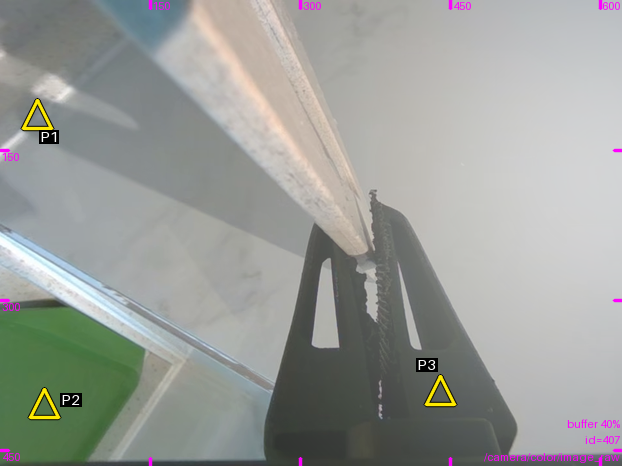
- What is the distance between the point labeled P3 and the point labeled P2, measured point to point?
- 0.495 m
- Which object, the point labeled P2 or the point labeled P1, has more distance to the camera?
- the point labeled P2
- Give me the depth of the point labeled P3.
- 0.073 m
